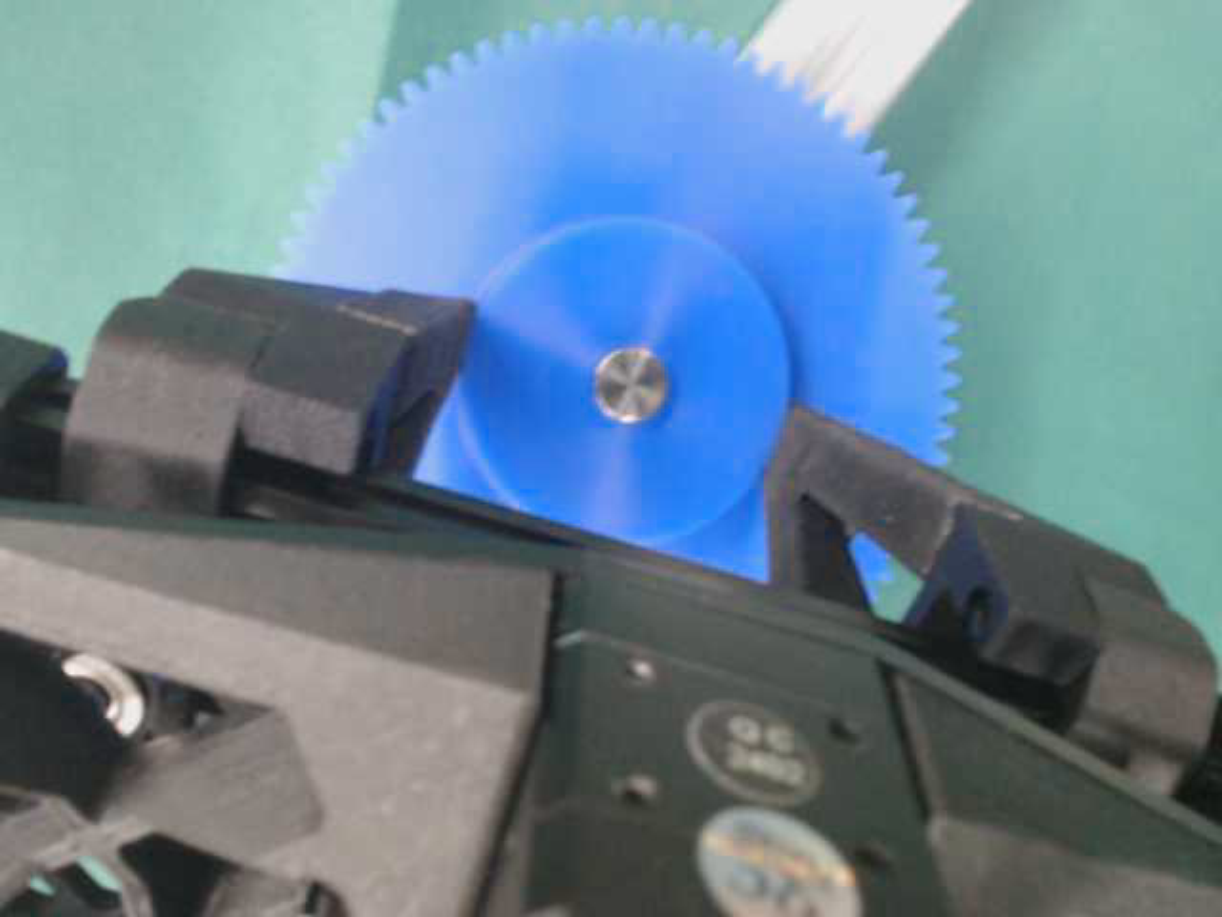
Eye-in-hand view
Depth of the shaft from the viewer?
Options: 3.8 inches | 13.7 inches | 7.2 inches | 25.9 inches
7.2 inches

For a two-finger grasp, how wide is the shaft? Report lengths in inches.
0.4 inches

